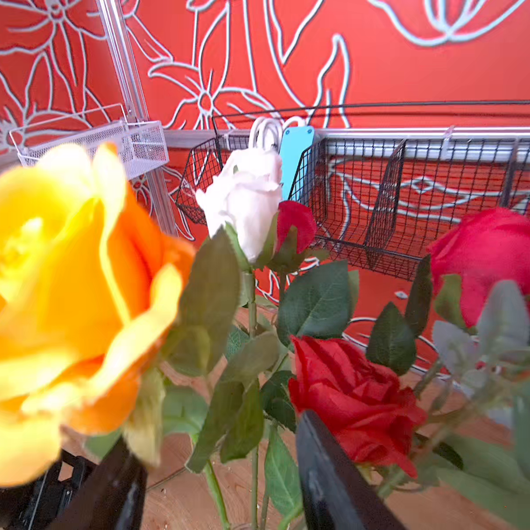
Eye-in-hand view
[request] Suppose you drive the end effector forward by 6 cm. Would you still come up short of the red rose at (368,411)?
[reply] no
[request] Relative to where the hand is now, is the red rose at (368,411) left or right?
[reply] right
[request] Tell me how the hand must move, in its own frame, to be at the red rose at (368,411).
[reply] 6.9 cm right / 3.6 cm down / 3.1 cm forward
